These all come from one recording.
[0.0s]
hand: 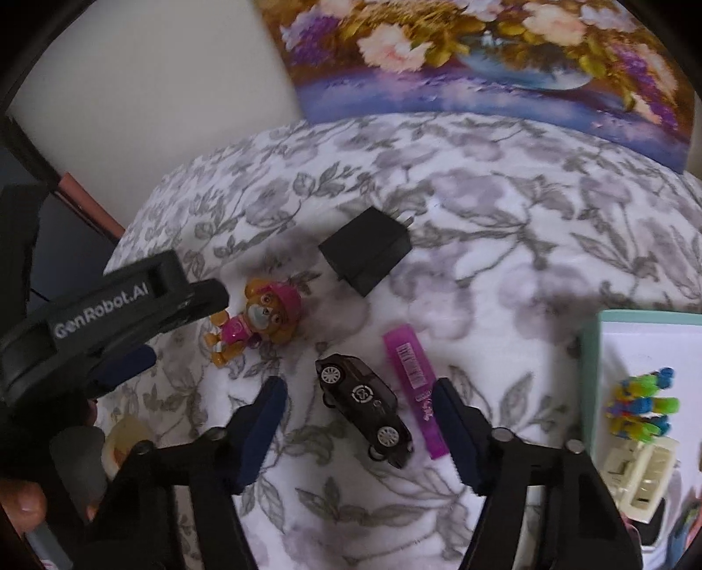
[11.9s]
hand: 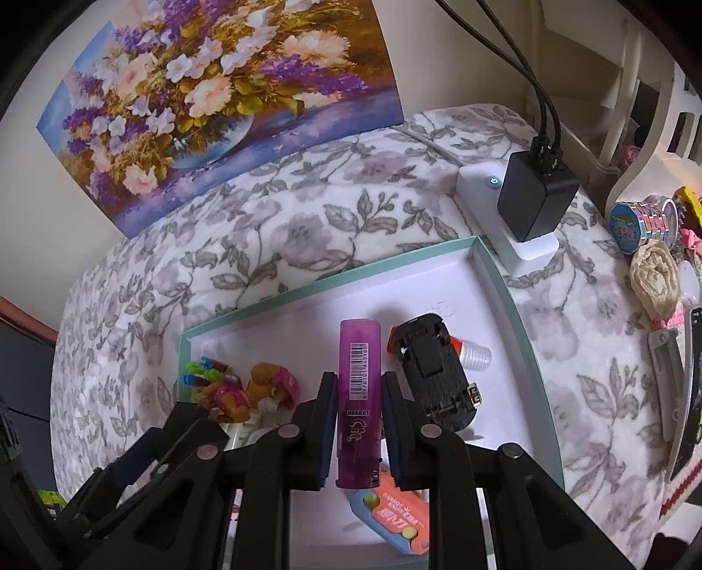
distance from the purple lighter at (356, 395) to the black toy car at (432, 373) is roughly 6.1 cm
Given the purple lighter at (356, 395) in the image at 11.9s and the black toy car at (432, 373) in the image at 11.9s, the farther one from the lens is the black toy car.
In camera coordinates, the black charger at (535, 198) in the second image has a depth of 13.6 cm.
